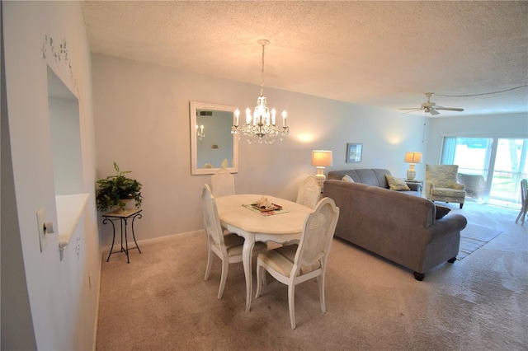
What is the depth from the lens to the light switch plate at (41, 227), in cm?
68.1
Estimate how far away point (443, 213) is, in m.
2.521
